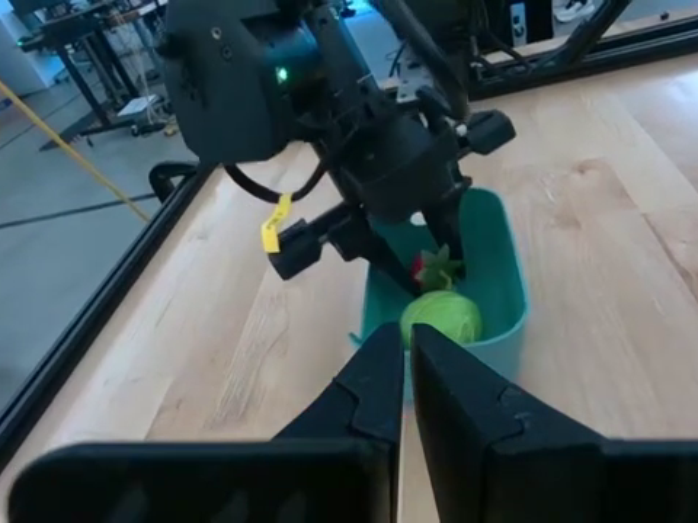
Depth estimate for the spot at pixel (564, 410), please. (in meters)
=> about 0.258 meters
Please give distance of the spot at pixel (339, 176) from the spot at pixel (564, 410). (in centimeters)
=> about 18.8 centimeters
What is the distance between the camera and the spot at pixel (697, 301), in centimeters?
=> about 28.4 centimeters
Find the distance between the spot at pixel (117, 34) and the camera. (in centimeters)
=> about 395.7 centimeters
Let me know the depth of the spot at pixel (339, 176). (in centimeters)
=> about 28.8 centimeters
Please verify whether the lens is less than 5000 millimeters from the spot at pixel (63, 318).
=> yes
